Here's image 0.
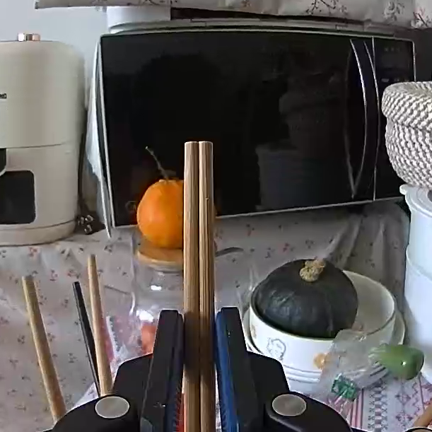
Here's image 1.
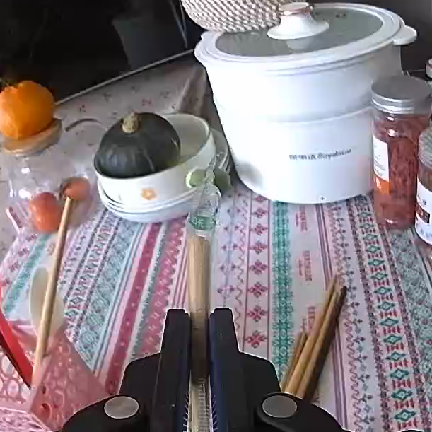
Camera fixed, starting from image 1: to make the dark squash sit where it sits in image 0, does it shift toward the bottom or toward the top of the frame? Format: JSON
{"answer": "toward the bottom"}
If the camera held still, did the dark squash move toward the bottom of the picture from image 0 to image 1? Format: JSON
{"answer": "no"}
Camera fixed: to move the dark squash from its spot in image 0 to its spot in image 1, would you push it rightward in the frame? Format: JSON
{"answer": "no"}
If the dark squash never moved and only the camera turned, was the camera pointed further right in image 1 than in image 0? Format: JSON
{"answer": "yes"}
